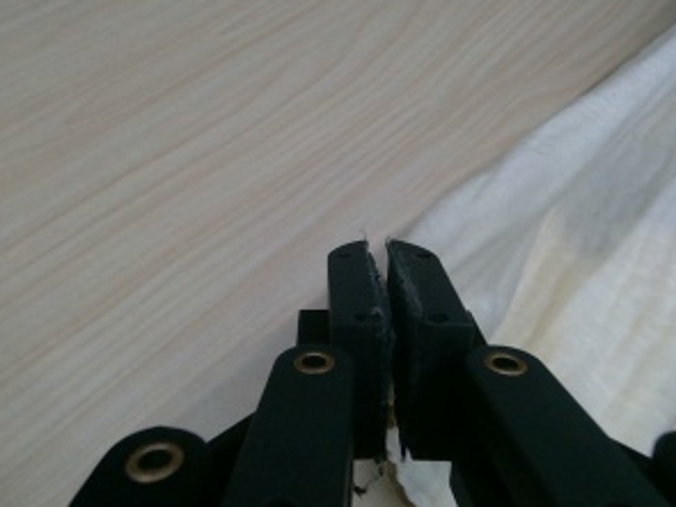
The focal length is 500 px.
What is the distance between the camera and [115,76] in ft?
0.847

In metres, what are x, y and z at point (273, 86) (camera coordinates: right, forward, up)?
(-0.033, 0.255, 0.086)

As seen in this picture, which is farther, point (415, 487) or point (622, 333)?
point (622, 333)

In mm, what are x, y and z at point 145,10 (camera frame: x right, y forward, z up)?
(-115, 293, 146)

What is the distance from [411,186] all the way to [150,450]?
6.94 inches

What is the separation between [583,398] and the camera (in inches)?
6.59

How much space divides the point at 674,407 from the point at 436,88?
0.175m

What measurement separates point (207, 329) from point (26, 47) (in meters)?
0.213

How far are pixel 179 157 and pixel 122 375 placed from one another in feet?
0.338

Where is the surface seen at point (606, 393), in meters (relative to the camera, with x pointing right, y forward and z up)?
(0.091, 0.168, -0.047)

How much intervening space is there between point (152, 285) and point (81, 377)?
0.040m

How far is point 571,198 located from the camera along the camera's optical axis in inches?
8.33

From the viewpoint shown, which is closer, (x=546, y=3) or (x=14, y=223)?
(x=14, y=223)

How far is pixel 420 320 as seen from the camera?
78 mm

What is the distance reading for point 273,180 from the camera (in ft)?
0.720

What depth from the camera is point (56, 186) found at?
0.216 meters

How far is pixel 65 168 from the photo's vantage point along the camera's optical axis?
0.222m

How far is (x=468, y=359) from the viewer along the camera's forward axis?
7.5 cm

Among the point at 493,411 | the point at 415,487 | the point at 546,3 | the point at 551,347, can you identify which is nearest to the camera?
the point at 493,411

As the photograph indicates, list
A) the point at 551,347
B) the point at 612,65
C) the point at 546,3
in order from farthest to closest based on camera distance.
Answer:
the point at 546,3, the point at 612,65, the point at 551,347

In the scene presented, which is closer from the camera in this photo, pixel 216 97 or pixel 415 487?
pixel 415 487

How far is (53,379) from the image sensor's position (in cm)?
16.8
